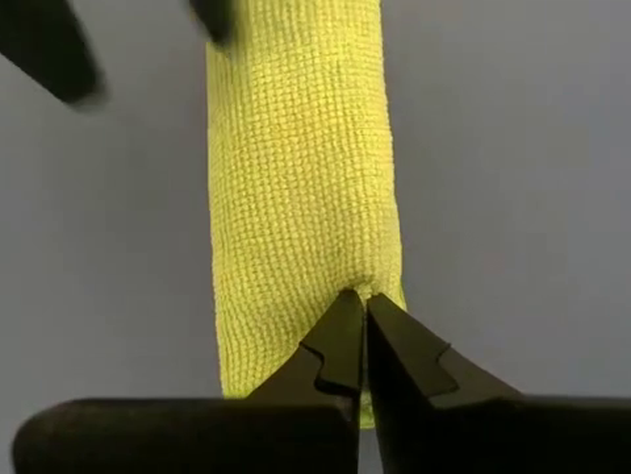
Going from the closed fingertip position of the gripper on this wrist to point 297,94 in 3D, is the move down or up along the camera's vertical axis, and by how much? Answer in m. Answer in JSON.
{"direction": "up", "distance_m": 0.054}

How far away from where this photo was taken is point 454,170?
0.135 m

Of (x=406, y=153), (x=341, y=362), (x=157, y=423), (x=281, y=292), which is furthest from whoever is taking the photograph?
(x=406, y=153)

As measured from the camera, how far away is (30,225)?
0.166m

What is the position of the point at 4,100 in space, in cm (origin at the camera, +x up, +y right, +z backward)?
(6.1, -14.0, -18.9)

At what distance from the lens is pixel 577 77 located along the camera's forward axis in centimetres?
13.4

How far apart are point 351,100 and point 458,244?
5.4 centimetres

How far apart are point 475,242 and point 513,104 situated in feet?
0.157

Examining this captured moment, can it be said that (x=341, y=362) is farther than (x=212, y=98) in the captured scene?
No

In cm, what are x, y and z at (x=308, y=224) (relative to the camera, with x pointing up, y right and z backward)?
(0.3, -0.2, -10.2)

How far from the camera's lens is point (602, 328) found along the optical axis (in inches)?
4.43

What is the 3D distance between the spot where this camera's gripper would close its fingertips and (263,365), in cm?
2.7

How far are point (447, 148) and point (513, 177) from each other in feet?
0.072

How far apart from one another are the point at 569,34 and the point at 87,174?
181mm

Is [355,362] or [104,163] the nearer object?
[355,362]

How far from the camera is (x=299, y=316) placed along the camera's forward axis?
0.101m

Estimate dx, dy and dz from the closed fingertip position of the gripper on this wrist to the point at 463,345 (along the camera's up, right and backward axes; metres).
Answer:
(-0.011, 0.031, -0.010)

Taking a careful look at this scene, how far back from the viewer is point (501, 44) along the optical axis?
14.4 centimetres

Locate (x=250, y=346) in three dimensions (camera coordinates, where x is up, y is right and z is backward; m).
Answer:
(-0.027, -0.016, -0.103)

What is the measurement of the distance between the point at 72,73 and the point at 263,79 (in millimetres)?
44

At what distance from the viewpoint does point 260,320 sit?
0.102m

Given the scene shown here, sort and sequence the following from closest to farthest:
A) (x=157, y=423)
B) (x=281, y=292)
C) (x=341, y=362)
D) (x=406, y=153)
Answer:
1. (x=157, y=423)
2. (x=341, y=362)
3. (x=281, y=292)
4. (x=406, y=153)

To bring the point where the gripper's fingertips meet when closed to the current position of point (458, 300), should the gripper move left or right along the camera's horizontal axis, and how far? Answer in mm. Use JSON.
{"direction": "right", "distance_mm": 31}

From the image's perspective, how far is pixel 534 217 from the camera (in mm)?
125

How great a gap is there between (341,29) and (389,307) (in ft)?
0.227

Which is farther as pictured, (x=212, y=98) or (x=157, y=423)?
(x=212, y=98)

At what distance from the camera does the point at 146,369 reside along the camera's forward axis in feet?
0.453
